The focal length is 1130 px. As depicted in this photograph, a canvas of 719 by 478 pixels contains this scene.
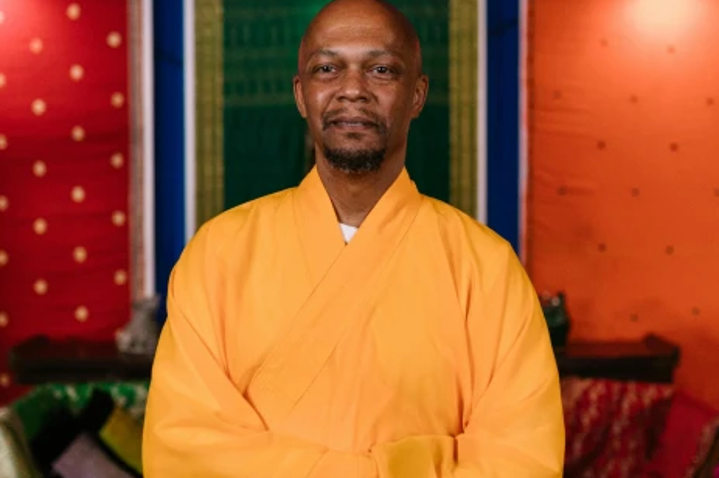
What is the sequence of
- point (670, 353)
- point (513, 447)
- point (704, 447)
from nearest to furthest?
1. point (513, 447)
2. point (704, 447)
3. point (670, 353)

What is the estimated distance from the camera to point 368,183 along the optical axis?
2.00 m

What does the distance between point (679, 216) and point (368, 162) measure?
355 cm

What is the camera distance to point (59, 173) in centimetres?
518

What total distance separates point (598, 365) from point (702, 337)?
70 cm

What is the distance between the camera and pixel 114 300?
5.19 metres

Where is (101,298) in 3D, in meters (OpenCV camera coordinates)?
(-1.18, 0.27, 5.19)

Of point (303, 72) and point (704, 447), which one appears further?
point (704, 447)

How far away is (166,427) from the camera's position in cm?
189

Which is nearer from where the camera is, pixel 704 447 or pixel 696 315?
pixel 704 447

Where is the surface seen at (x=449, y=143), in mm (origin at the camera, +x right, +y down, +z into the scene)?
(406, -429, 5151)

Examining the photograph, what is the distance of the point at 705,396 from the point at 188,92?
2.74 m

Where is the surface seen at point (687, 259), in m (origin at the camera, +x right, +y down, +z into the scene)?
(1.49, 0.10, 5.18)

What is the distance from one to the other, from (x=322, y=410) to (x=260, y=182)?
131 inches

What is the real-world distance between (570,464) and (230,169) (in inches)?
77.9

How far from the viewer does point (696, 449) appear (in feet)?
13.4

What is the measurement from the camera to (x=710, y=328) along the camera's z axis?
17.0 ft

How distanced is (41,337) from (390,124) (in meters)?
3.50

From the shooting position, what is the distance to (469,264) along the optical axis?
2017 mm

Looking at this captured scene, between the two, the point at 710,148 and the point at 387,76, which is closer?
the point at 387,76

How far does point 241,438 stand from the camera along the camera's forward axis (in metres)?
1.85

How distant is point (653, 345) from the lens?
4906 millimetres

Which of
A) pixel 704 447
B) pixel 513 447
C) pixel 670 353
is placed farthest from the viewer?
pixel 670 353
